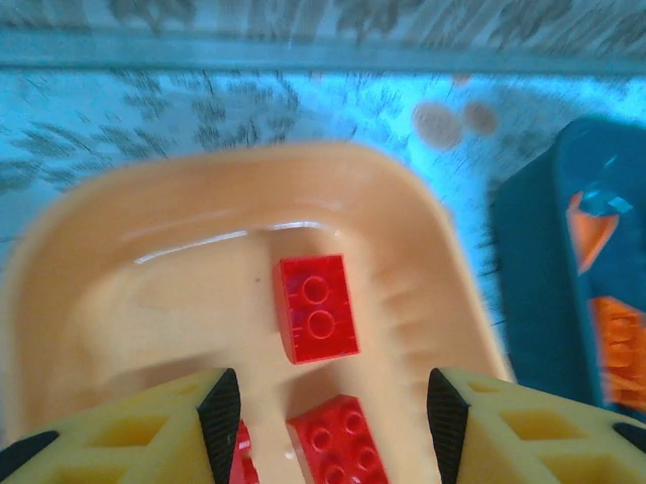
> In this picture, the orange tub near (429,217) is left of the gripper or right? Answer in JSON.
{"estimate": "right"}
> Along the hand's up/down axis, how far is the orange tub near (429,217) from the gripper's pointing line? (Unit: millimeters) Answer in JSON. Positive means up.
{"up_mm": 7}
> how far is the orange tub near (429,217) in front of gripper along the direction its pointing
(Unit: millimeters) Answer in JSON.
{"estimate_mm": 90}
